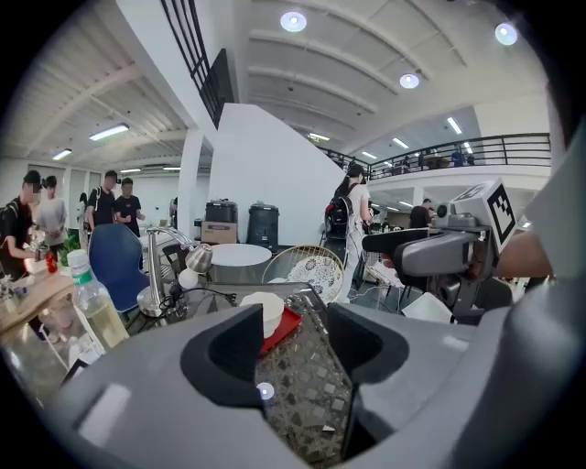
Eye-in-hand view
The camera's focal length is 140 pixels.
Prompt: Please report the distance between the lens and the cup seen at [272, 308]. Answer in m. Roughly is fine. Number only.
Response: 0.31

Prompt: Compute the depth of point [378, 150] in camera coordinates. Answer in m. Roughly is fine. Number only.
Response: 5.73

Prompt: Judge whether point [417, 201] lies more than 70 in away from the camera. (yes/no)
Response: Yes.

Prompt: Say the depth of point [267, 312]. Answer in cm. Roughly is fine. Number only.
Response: 29

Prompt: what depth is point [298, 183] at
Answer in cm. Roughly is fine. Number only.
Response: 316

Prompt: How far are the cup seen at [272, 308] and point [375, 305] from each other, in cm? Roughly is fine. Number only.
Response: 168

